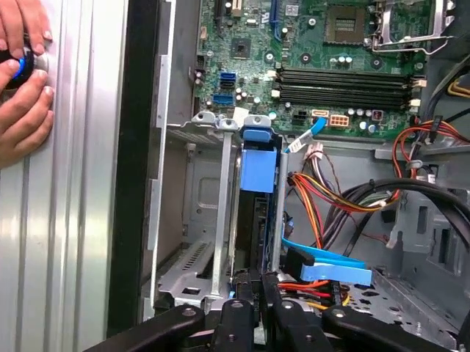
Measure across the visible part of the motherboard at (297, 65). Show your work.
Physical size ≈ 24.5 cm
Edge pixels: (196, 60), (424, 72)
Size in pixels = √((424 - 196)² + (72 - 60)²) = 228 px
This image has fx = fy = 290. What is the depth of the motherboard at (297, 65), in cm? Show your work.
Distance from the camera = focal length · physical size / size in pixels = 290 · 24.5 / 228 = 31.2 cm
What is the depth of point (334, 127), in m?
0.32
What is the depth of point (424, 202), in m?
0.27
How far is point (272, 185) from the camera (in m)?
0.18
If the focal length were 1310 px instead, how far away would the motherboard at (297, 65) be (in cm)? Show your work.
Distance from the camera = focal length · physical size / size in pixels = 1310 · 24.5 / 228 = 140.8 cm
